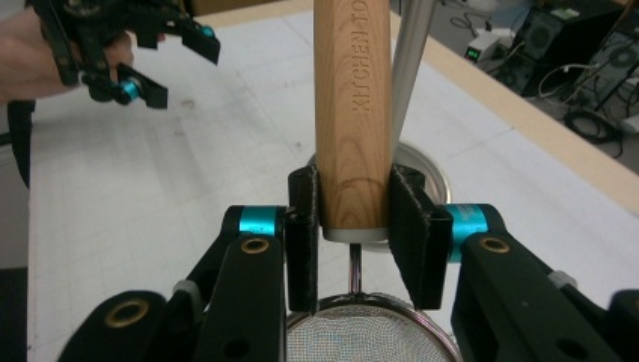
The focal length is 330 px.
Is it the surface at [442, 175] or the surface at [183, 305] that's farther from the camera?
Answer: the surface at [442, 175]
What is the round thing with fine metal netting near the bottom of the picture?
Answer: A mesh strainer
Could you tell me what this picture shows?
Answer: A close-up view from a gripper at work over a white tabletop, with a kitchen utensil in front of it, another gripper device at the upper left, and electronic equipment and cables in the background.
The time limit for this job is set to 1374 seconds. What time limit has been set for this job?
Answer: The time limit is set to 1374 seconds.
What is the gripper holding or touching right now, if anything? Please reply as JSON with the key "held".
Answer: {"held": "wooden handle of a mesh strainer"}
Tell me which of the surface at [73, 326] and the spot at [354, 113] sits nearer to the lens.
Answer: the spot at [354, 113]
